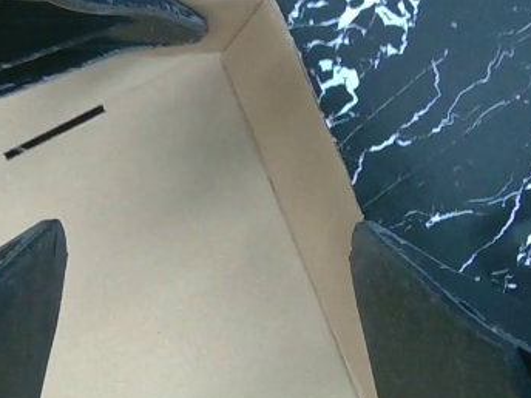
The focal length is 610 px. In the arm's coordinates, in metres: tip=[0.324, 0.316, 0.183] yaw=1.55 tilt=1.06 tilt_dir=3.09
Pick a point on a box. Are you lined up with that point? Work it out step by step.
Box: pixel (212, 389)
Going straight down, the gripper lands at: (194, 249)
Offset right in the image ~ 0.009 m
Offset up in the image ~ -0.062 m
Image right, in the arm's axes = (cos(yaw), sin(yaw)) = (cos(1.55), sin(1.55)) = (0.021, 1.000)
Image up, in the arm's axes = (-sin(yaw), cos(yaw)) = (-1.000, 0.021)
Move = offset right * image right + offset up * image up = 0.009 * (0.021, 1.000) + (-0.062) * (-1.000, 0.021) = (0.062, 0.008) m
Goal = tip + move = (0.324, 0.316) + (0.062, 0.008) = (0.386, 0.324) m
Distance to move = sqrt(0.062**2 + 0.008**2) = 0.063 m
Lined up (within 0.02 m)? 0.063 >= 0.02, so no
